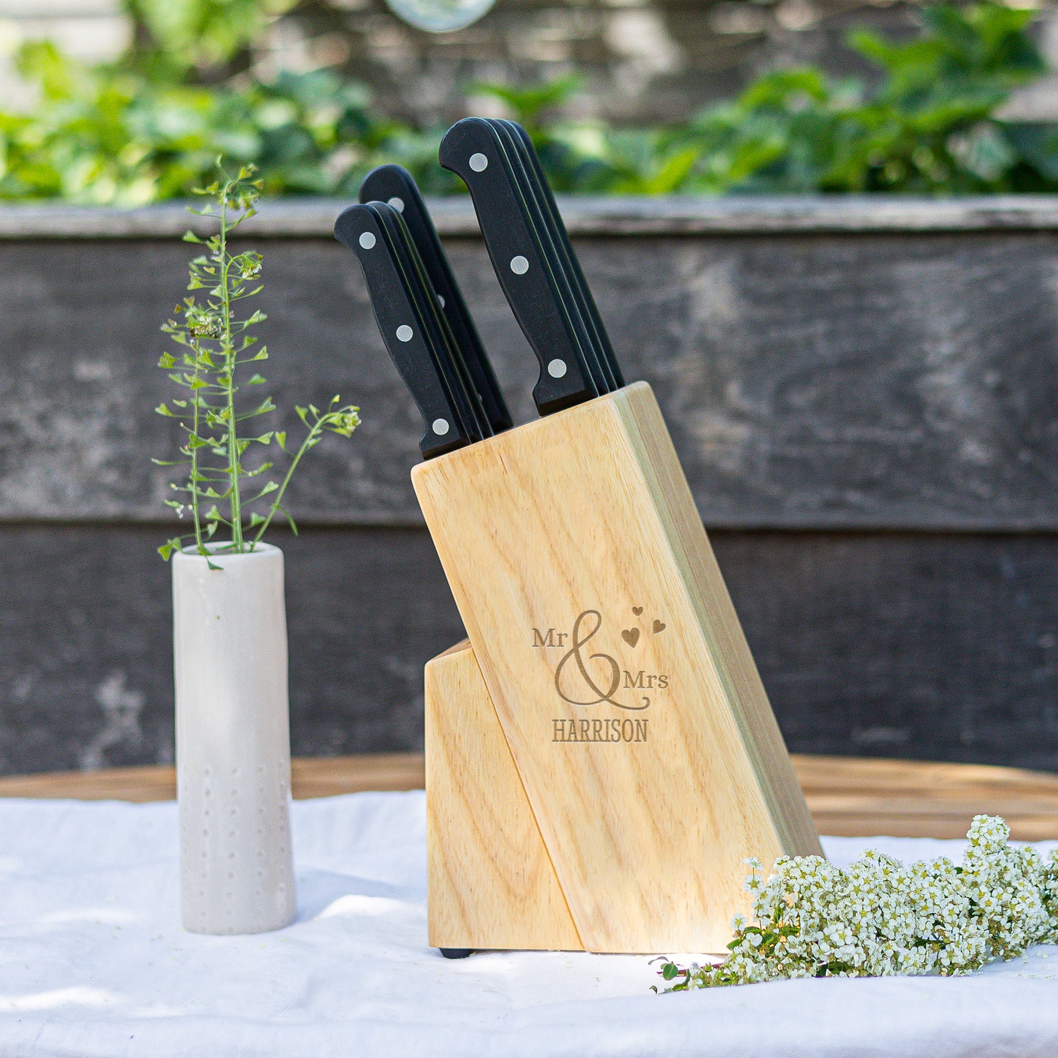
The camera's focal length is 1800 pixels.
I'd like to know the width of the seed pod plant. [cm]
Approximately 8.4 centimeters.
Tell me the distance between the camera and the tall cylindrical vase located at (233, 740). [cm]
Approximately 71.7 centimeters.
What's the grasp width for the tall cylindrical vase located at (233, 740) in cm?
Approximately 4.3 centimeters.
